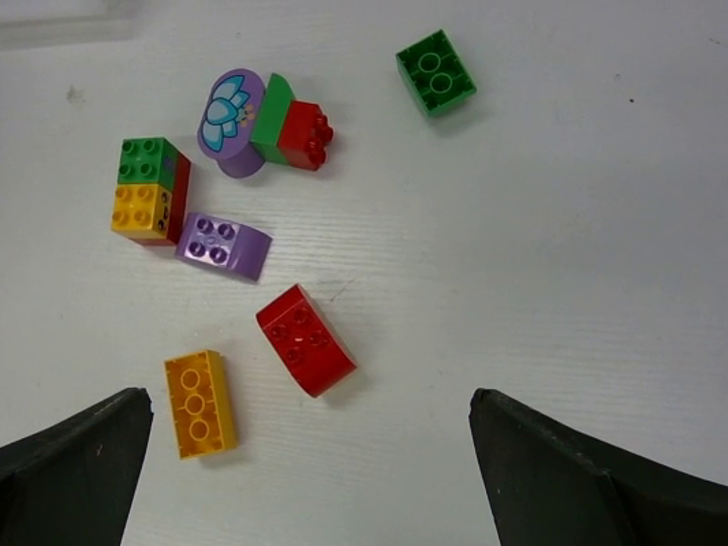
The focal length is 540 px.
Imagine looking back at the camera from the far side of the scene. Would the orange-yellow brick @ <194, 376> be on your left or right compared to the green brick @ <437, 78>?
Answer: right
If a robot told to pick up whichever of the curved purple brick @ <234, 103> or the green brick @ <437, 78> is on the left grabbed the wrong one, which did it grab?
Answer: the green brick
In a left-to-right mirrored copy of this picture, which half holds the orange-yellow brick @ <194, 376>: left or right?
Answer: right
